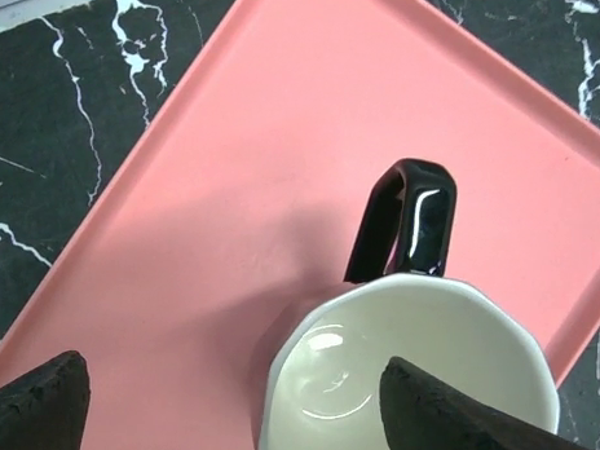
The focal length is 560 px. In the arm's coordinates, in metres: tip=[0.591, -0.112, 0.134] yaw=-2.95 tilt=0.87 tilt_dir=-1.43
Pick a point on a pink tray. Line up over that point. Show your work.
Pink tray: pixel (340, 83)
Where the gripper would land: (221, 332)
Error right in the image ≈ 0.055 m
Error up in the image ≈ 0.115 m
Image right, in the arm's axes = (cos(yaw), sin(yaw)) = (cos(-2.95), sin(-2.95)) = (-0.982, -0.190)
Image up, in the arm's axes = (-sin(yaw), cos(yaw)) = (0.190, -0.982)
Move = error right × image right + error up × image up = 0.055 × (-0.982, -0.190) + 0.115 × (0.190, -0.982) = (-0.032, -0.123) m
New position = tip + move = (0.591, -0.112) + (-0.032, -0.123) = (0.559, -0.235) m
Length of the move = √((-0.032)² + (-0.123)²) = 0.127 m
Lined up before the move (within 0.02 m)? 0.127 ≥ 0.02, so no
